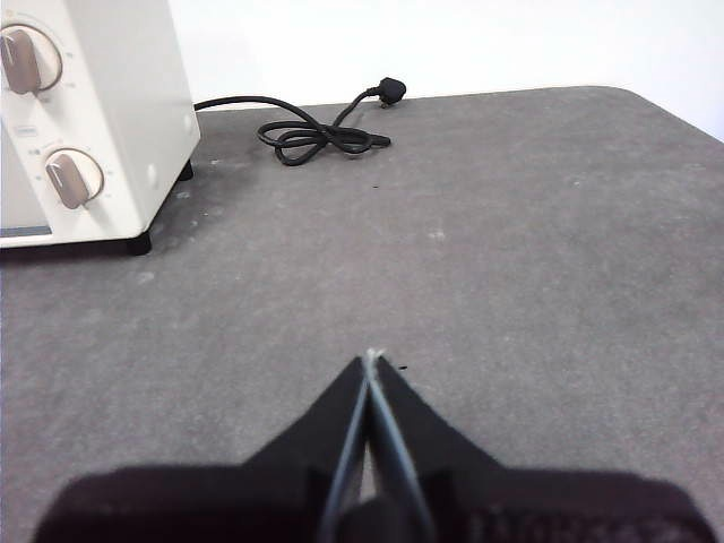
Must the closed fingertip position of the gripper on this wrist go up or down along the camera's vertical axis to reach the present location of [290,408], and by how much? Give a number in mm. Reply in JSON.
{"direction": "down", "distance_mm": 49}

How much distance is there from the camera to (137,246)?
40.0cm

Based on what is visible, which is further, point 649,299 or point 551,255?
point 551,255

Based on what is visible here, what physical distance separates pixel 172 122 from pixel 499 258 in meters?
0.307

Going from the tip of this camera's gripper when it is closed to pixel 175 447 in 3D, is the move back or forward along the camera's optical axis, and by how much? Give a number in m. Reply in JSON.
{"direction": "forward", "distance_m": 0.123}

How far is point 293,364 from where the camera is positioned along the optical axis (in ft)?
0.988

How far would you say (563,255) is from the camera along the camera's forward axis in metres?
0.389

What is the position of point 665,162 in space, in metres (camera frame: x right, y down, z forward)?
(0.299, -0.109, 0.521)

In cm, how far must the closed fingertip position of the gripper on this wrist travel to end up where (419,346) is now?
18.1

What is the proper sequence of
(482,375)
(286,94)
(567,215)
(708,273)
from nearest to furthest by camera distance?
(482,375), (708,273), (567,215), (286,94)

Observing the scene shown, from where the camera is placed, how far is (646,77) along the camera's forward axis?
2.464 ft

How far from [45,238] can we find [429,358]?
285 millimetres

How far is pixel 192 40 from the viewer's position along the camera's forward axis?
2.203 feet

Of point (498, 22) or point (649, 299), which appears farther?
point (498, 22)

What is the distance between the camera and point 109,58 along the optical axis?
0.341 m

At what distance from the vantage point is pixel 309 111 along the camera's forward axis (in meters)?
0.712

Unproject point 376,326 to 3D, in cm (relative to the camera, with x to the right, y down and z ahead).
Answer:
(0.3, 3.6, 32.8)

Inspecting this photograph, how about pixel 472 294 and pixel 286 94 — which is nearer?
pixel 472 294

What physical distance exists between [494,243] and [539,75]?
45.0 cm

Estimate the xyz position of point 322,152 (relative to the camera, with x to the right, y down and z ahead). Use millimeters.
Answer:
(-55, -135, 583)

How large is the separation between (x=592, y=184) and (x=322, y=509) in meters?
0.484

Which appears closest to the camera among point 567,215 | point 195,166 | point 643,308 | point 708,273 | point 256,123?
point 643,308

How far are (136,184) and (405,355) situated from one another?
22.9 cm

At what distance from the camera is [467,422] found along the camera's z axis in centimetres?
26.4

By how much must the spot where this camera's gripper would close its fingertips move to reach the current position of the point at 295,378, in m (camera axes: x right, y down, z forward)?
(-0.043, 0.036, 0.159)

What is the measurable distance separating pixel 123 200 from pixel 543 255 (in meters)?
0.309

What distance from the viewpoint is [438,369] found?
29.6cm
